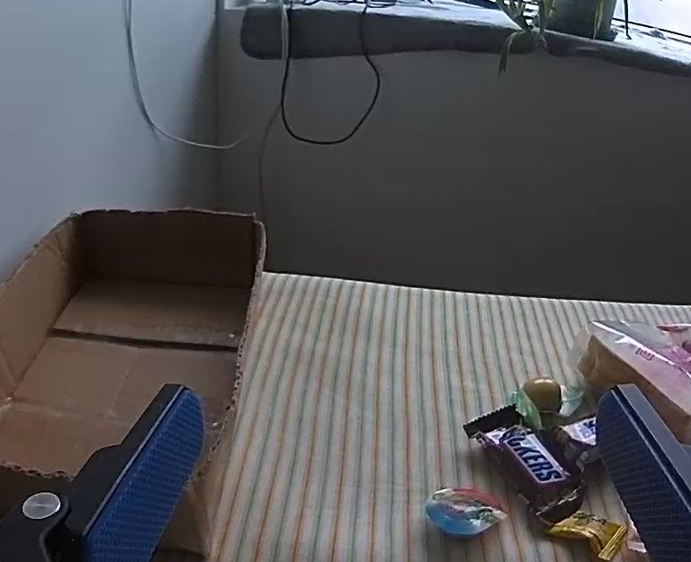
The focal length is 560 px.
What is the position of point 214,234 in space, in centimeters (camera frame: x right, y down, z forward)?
(-10.3, -3.5, 42.8)

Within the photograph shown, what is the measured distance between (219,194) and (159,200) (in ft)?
0.701

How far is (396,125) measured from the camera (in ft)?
2.543

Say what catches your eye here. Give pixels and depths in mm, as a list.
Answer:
- yellow candy (587, 534): 245 mm
- round jelly cup (462, 512): 254 mm

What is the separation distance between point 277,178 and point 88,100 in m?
0.404

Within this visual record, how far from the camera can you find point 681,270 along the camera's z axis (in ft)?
2.768

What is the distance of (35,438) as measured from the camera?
28.7cm

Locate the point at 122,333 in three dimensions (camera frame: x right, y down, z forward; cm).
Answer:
(-16.3, 4.0, 38.2)

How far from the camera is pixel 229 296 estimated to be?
0.433 meters

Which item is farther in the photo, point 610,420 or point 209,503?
point 209,503

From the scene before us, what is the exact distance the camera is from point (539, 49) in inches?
27.41

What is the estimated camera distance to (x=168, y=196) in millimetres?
676

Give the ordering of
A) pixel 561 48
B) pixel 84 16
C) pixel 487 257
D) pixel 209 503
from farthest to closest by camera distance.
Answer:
pixel 487 257
pixel 561 48
pixel 84 16
pixel 209 503

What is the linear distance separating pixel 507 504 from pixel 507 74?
62.3 centimetres

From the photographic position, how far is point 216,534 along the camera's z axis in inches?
10.09

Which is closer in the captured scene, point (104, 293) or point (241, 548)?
point (241, 548)

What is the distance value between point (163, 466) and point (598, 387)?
1.042 ft

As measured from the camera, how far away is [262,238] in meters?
0.395
